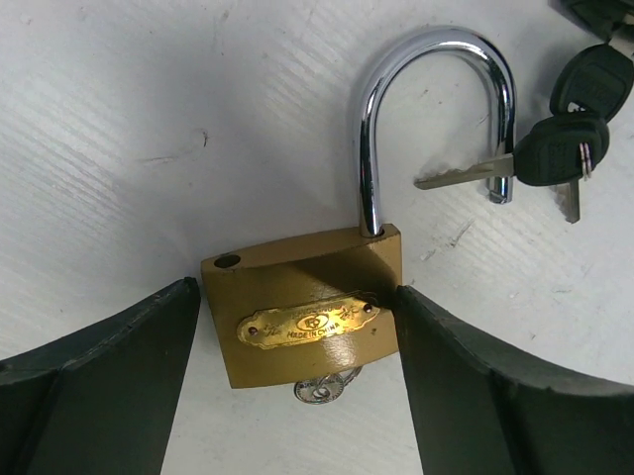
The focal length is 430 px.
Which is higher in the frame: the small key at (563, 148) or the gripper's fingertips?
the small key at (563, 148)

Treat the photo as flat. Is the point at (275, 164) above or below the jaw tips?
above

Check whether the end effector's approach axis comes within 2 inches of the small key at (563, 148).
no

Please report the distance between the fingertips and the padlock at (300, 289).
0.9 centimeters

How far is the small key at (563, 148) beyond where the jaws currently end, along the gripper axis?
2.2 centimeters

